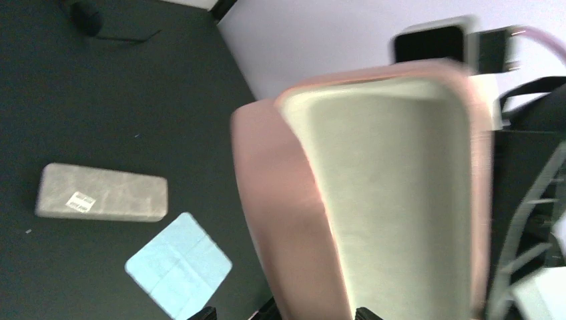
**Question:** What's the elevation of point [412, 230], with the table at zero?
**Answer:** about 430 mm

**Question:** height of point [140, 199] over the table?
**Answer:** about 35 mm

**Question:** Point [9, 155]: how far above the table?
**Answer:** about 0 mm

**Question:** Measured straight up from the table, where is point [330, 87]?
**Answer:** about 435 mm

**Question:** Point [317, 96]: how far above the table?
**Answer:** about 429 mm

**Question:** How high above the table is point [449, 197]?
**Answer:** about 449 mm

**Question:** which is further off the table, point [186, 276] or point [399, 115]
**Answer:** point [399, 115]

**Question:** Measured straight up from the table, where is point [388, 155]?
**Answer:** about 439 mm

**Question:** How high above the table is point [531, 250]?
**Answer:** about 456 mm

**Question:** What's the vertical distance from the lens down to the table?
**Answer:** about 473 mm

